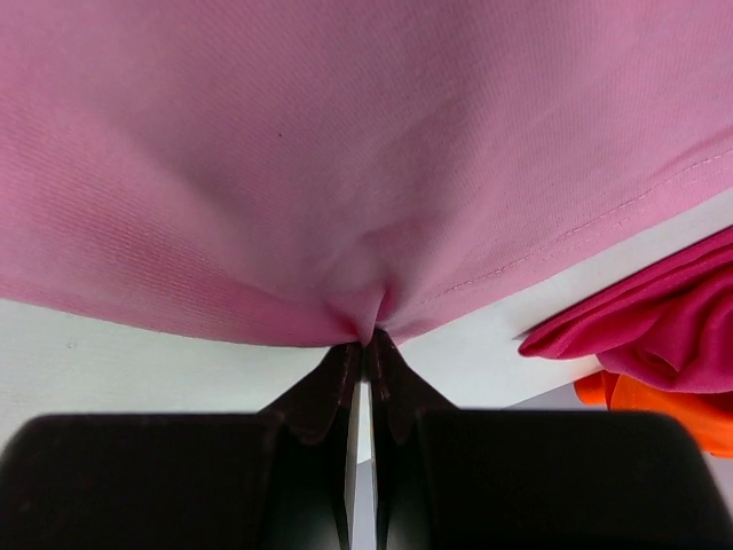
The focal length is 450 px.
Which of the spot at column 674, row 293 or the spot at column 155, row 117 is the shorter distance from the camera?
The spot at column 155, row 117 is the nearer one.
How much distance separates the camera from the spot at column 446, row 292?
Its depth is about 5.2 inches.
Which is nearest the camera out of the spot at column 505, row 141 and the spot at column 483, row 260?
That would be the spot at column 505, row 141.
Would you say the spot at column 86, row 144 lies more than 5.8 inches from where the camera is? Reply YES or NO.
NO
